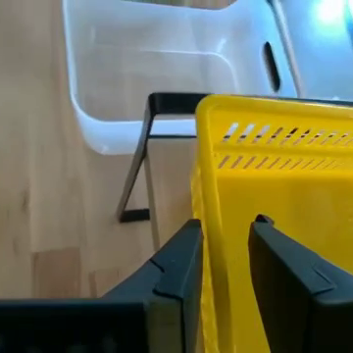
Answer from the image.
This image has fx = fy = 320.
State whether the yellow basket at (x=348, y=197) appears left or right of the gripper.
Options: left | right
right
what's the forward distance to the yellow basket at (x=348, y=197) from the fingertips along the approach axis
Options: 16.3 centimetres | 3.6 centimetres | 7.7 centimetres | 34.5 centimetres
7.7 centimetres
